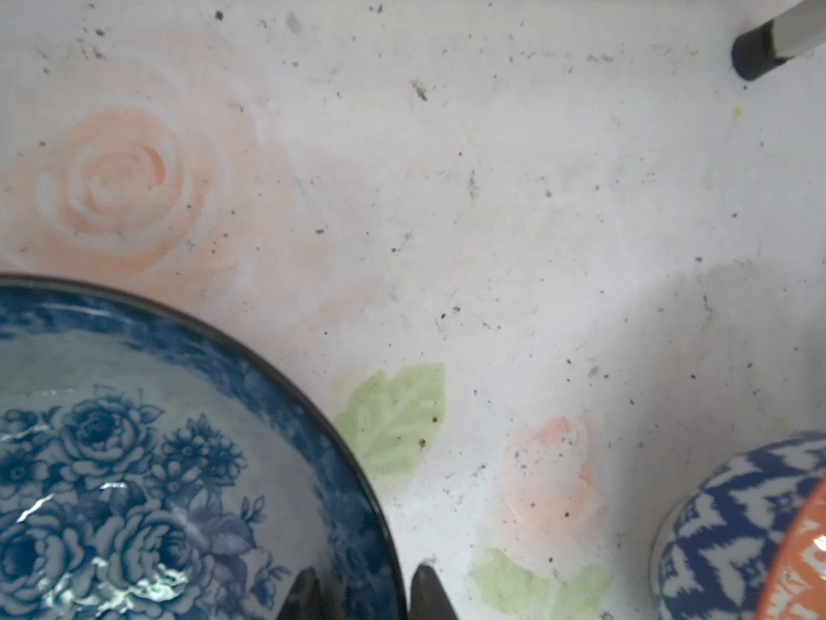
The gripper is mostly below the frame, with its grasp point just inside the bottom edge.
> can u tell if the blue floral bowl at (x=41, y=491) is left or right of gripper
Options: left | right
left
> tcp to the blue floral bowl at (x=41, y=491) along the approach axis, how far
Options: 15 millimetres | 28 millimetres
15 millimetres
